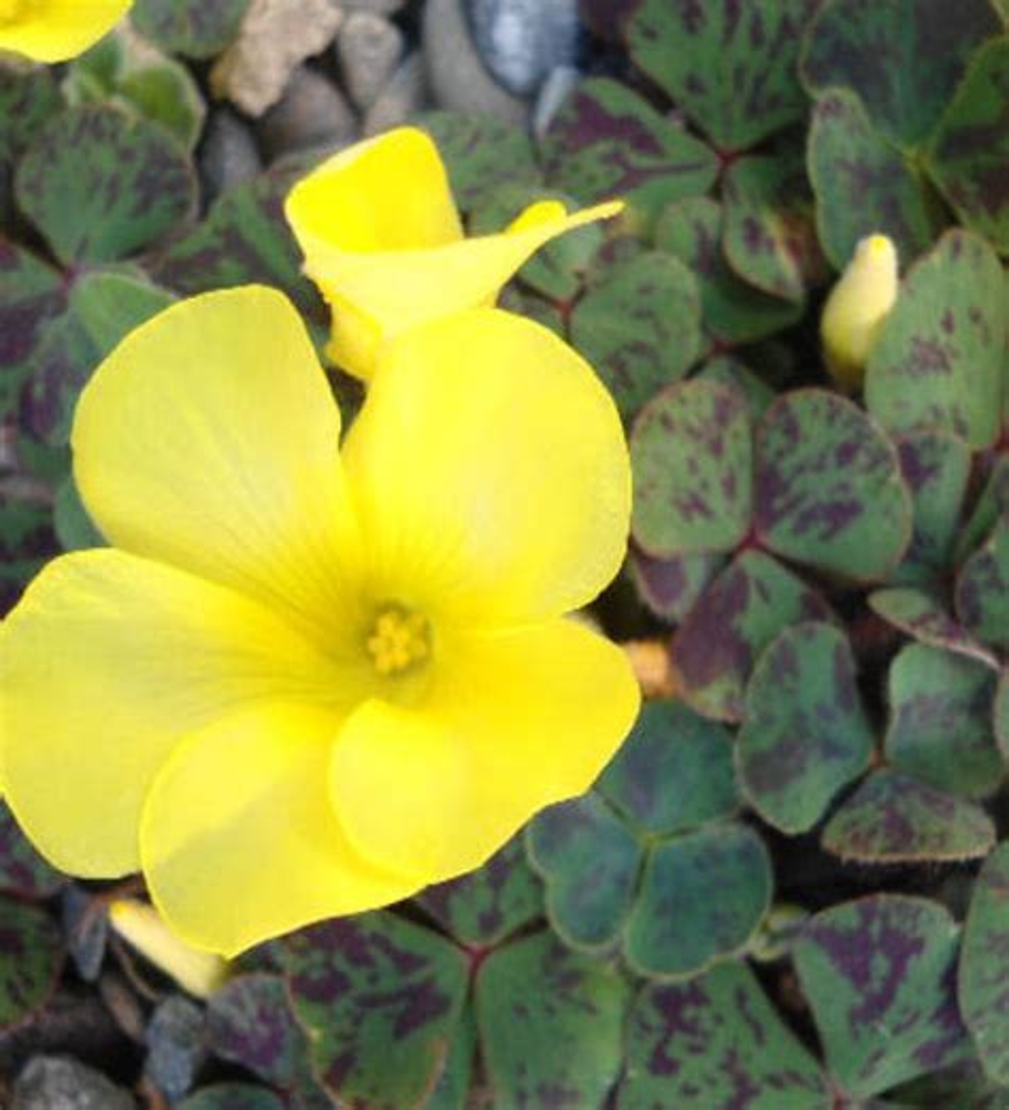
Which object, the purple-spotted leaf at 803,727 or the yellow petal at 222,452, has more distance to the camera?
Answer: The purple-spotted leaf
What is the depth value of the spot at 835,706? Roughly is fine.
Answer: 22 cm
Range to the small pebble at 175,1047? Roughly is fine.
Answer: 24 cm
